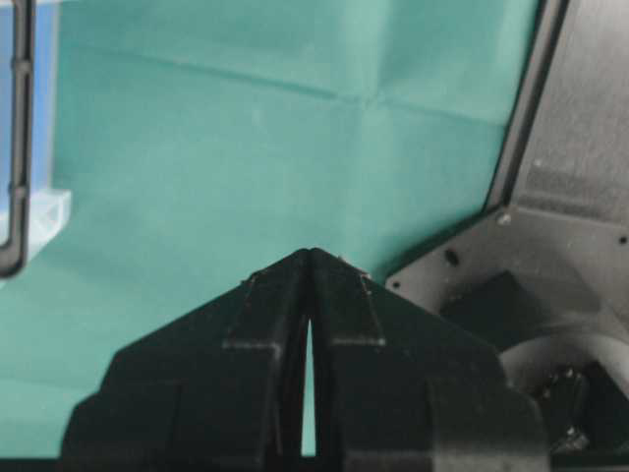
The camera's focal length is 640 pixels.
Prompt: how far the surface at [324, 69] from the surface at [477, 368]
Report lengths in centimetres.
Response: 32.3 cm

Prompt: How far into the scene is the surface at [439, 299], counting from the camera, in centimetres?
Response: 41.4 cm

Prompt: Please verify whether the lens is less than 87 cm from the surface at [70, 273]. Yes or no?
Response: yes

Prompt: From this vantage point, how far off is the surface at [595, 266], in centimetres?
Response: 38.2 cm

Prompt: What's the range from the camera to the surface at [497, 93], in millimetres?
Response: 383 mm

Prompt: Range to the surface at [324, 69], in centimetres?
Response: 38.2 cm

